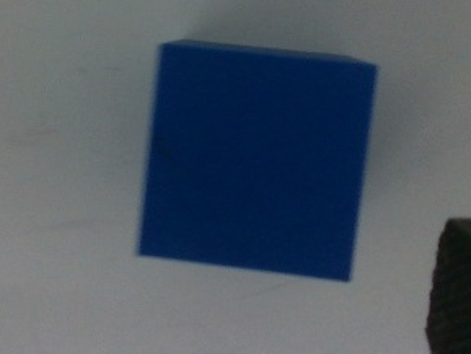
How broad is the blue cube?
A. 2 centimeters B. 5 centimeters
B

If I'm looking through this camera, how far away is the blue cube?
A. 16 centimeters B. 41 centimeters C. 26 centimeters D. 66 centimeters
A

